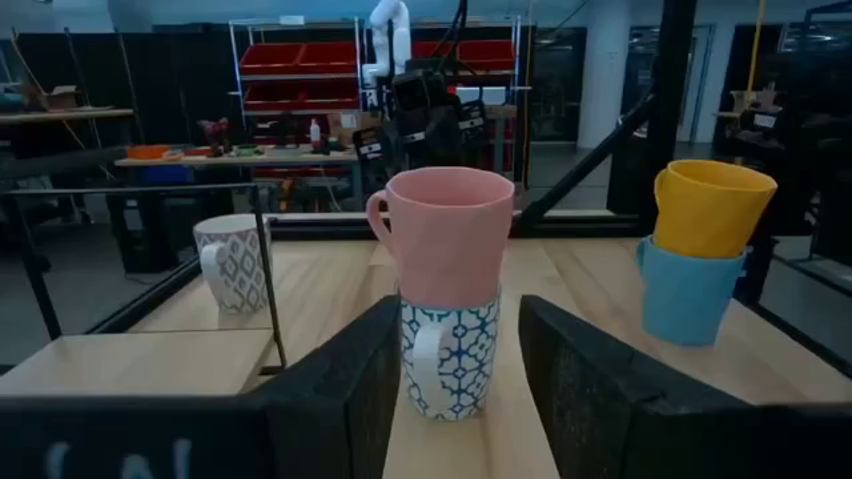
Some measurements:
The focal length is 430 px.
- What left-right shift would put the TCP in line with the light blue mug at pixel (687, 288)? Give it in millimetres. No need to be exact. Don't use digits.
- Right by two hundred thirty-nine millimetres.
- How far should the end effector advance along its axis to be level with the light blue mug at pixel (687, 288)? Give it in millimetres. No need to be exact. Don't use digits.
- Two hundred eighty millimetres.
